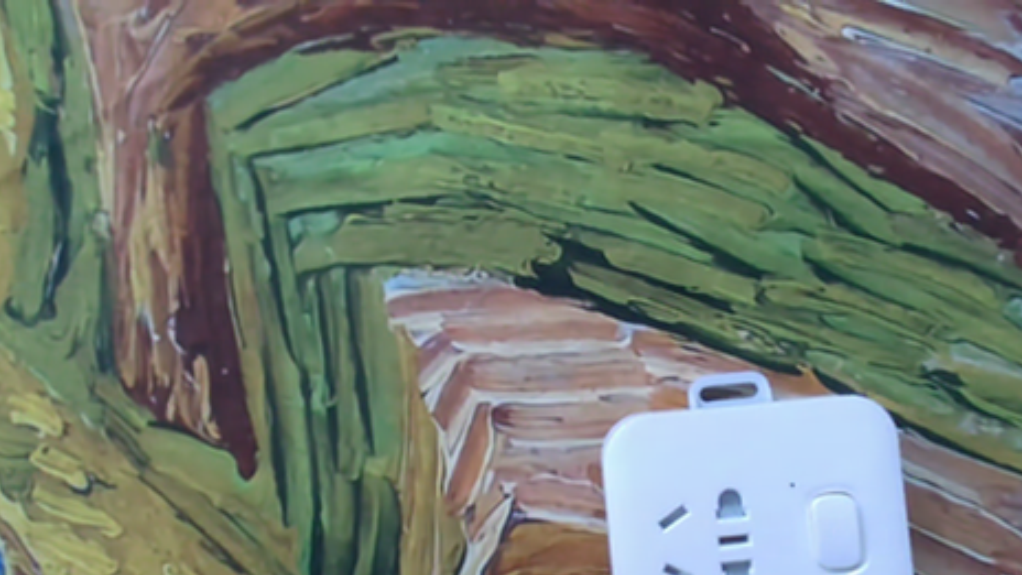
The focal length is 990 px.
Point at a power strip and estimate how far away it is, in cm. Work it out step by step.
Position in the image: (754, 481)
Edges: (610, 547), (906, 520)
Size in pixels = sqrt((906 - 610)**2 + (547 - 520)**2) = 297 px
Physical size ~ 7.1 cm
Depth = focal length * physical size / size in pixels = 990 * 7.1 / 297 = 23.7 cm
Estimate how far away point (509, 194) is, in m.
0.263
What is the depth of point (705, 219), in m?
0.266
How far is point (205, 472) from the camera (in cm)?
25.8
